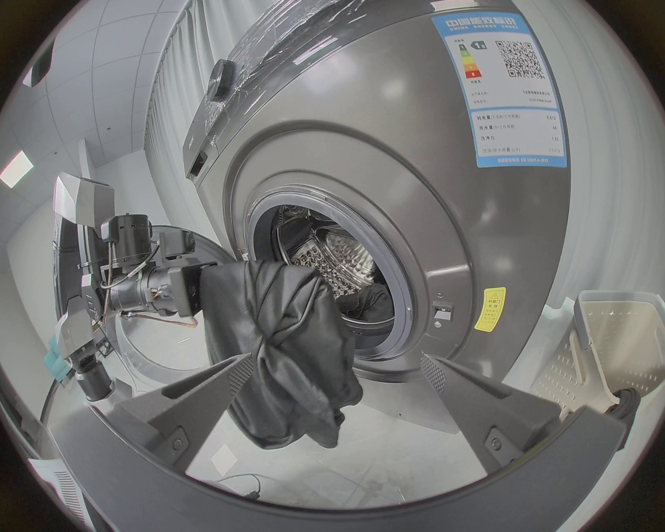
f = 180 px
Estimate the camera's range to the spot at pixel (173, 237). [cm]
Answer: 16.5 centimetres
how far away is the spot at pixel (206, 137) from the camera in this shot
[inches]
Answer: 8.3 inches
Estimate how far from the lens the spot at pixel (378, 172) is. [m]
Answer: 0.138 metres
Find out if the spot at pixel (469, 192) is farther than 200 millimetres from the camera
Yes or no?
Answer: no
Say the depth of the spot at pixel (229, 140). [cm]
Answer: 19.9 centimetres
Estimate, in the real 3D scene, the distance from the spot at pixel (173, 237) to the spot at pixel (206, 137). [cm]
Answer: 17.9 centimetres
